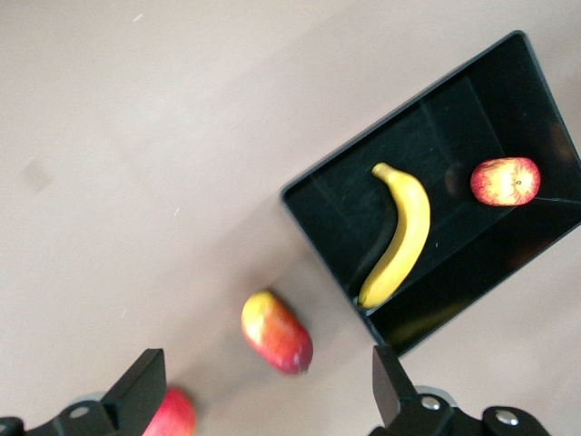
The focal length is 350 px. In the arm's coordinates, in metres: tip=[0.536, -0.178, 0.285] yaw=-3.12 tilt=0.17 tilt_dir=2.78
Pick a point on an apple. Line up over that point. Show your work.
Apple: at (505, 181)
Where the gripper would land: (249, 236)
Error right in the image ≈ 0.318 m
Error up in the image ≈ 0.065 m
Image right, in the arm's axes = (cos(yaw), sin(yaw)) = (cos(-3.12), sin(-3.12)) = (-1.000, -0.022)
Image up, in the arm's axes = (-sin(yaw), cos(yaw)) = (0.022, -1.000)
Move = error right × image right + error up × image up = 0.318 × (-1.000, -0.022) + 0.065 × (0.022, -1.000) = (-0.317, -0.072) m
Goal = tip + move = (0.536, -0.178) + (-0.317, -0.072) = (0.219, -0.250) m
Length of the move = √((-0.317)² + (-0.072)²) = 0.325 m
Lined up before moving (within 0.02 m)? 0.325 ≥ 0.02, so no
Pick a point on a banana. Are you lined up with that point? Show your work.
Banana: at (394, 265)
Where the gripper would land: (249, 236)
Error right in the image ≈ 0.187 m
Error up in the image ≈ -0.044 m
Image right, in the arm's axes = (cos(yaw), sin(yaw)) = (cos(-3.12), sin(-3.12)) = (-1.000, -0.022)
Image up, in the arm's axes = (-sin(yaw), cos(yaw)) = (0.022, -1.000)
Move = error right × image right + error up × image up = 0.187 × (-1.000, -0.022) + (-0.044) × (0.022, -1.000) = (-0.188, 0.040) m
Goal = tip + move = (0.536, -0.178) + (-0.188, 0.040) = (0.348, -0.138) m
Length of the move = √((-0.188)² + 0.040²) = 0.192 m
Lined up (within 0.02 m)? 0.192 ≥ 0.02, so no
